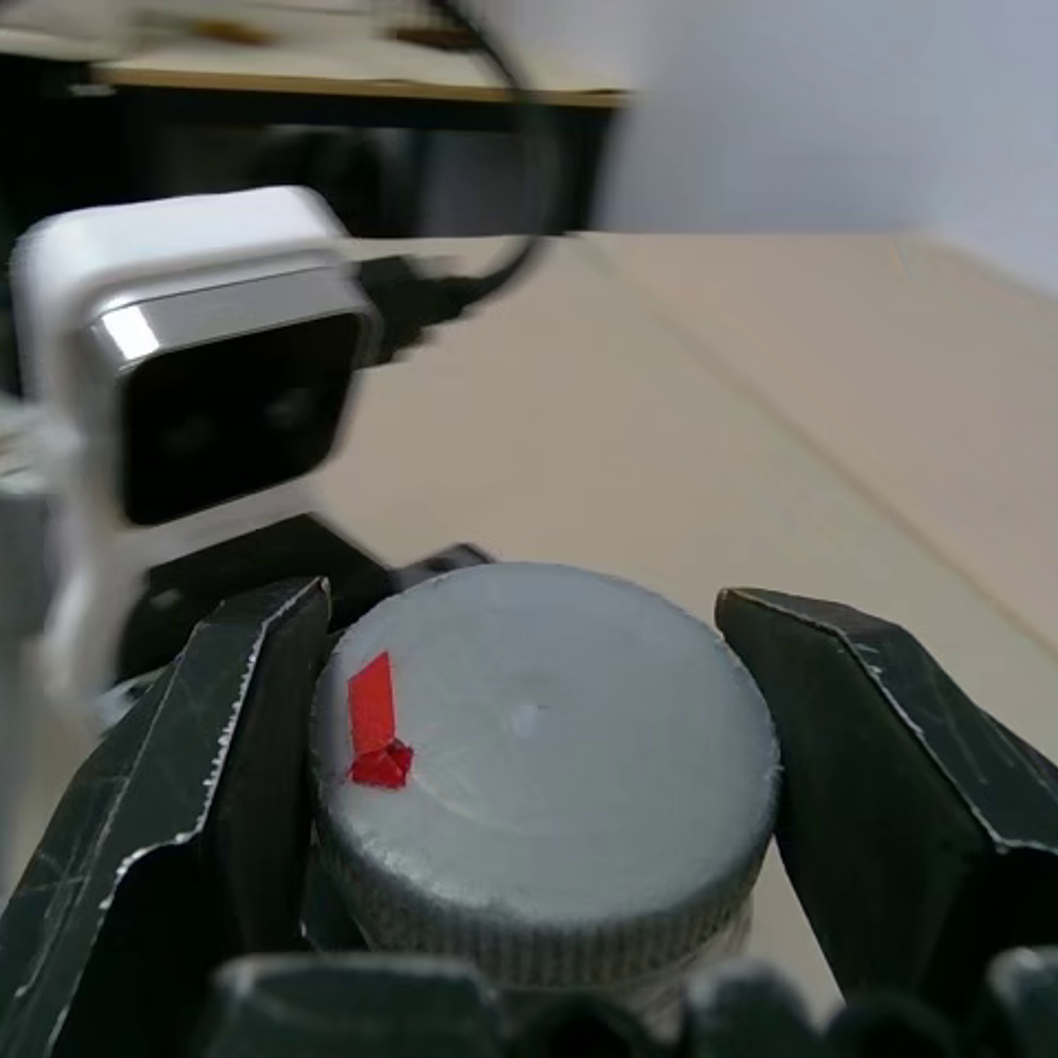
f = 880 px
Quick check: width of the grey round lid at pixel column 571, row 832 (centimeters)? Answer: 4.2 centimeters
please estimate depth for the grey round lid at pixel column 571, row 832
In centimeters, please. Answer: 7.4 centimeters
